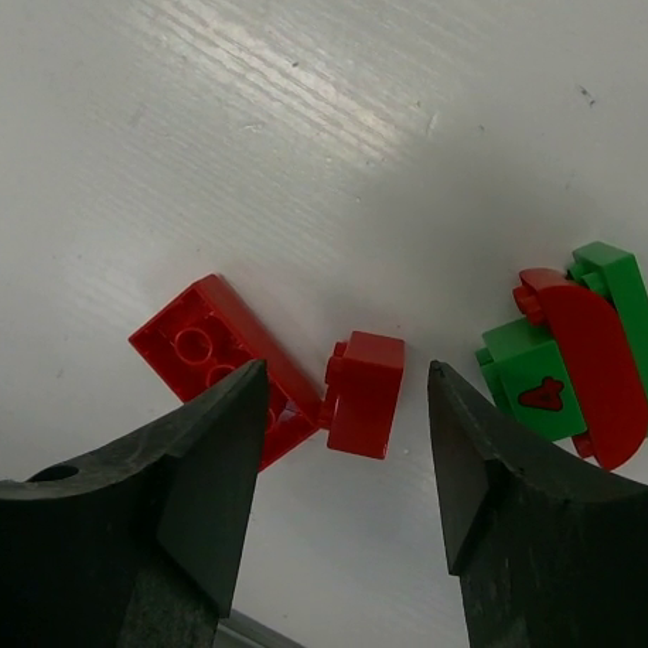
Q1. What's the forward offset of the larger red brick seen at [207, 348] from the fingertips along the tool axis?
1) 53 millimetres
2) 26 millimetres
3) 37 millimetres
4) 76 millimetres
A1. 2) 26 millimetres

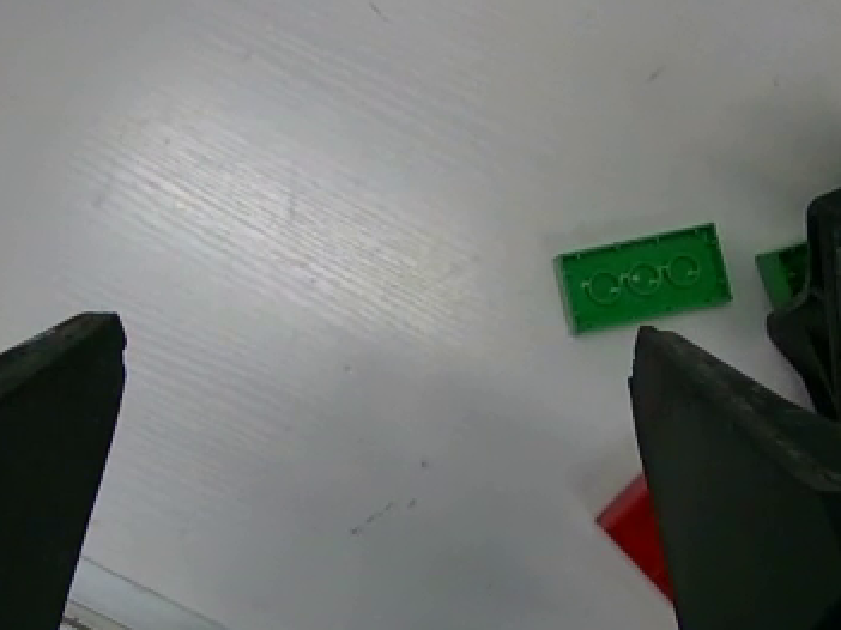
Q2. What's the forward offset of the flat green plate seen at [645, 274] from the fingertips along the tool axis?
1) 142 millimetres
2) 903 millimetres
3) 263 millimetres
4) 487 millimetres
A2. 1) 142 millimetres

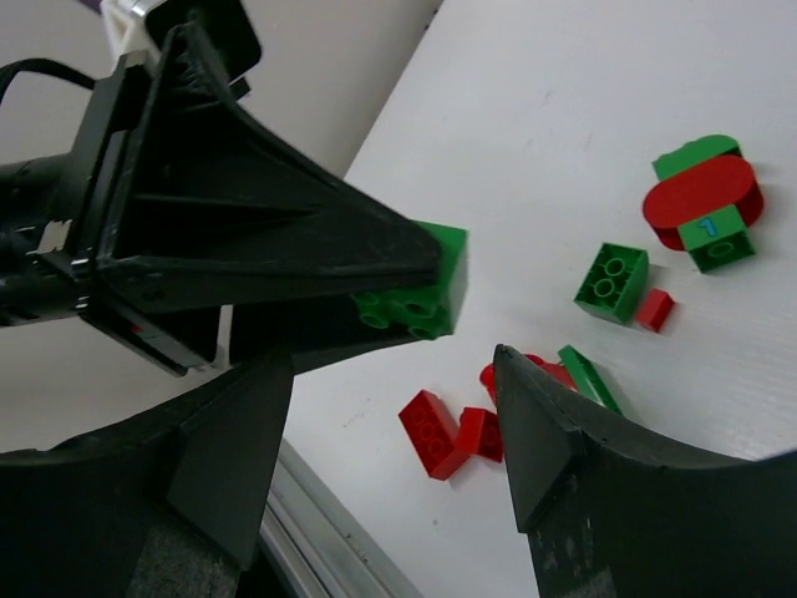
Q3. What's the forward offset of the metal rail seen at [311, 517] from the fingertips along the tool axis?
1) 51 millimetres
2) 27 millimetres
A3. 1) 51 millimetres

